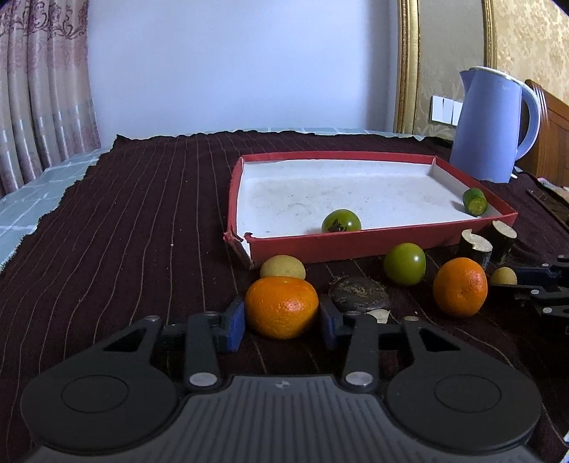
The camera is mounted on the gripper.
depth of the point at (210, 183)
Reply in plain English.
I'd estimate 35.1 cm.
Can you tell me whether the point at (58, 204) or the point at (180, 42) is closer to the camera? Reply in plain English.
The point at (58, 204), by the look of it.
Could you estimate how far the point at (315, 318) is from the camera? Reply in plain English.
It's roughly 13.0 cm from the lens.
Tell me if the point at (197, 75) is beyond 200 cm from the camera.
No
